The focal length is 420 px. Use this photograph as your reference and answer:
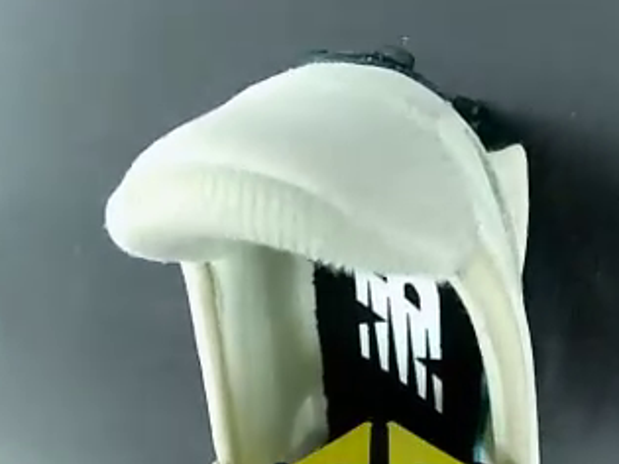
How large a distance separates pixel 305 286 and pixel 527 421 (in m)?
0.075

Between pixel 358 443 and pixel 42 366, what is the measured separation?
29.9cm

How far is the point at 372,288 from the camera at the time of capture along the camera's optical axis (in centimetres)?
11.6

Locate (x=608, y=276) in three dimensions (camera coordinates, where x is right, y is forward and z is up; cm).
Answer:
(11.2, 12.6, -1.5)

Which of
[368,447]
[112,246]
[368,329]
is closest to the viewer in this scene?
[368,447]

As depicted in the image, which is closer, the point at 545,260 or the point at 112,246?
the point at 545,260

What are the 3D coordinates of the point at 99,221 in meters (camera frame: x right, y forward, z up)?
(-0.118, 0.210, 0.008)

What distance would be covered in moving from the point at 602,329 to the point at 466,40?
0.124m

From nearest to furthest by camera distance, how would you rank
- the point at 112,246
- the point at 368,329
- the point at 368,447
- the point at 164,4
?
the point at 368,447 < the point at 368,329 < the point at 164,4 < the point at 112,246

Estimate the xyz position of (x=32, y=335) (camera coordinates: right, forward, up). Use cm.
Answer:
(-22.4, 26.7, -7.2)

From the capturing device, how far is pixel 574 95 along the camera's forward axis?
4.77 inches

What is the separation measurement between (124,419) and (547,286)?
0.858 feet

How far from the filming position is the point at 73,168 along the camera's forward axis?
213 millimetres

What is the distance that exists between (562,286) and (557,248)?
1.5 cm

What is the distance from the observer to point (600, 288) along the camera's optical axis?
0.128m

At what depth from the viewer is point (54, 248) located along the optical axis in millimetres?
232

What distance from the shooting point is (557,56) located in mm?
121

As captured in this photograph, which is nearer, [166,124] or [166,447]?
[166,124]

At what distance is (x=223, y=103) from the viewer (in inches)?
6.72

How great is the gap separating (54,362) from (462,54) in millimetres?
323

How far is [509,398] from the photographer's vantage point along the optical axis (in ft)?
0.201

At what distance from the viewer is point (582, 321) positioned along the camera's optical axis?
132 mm
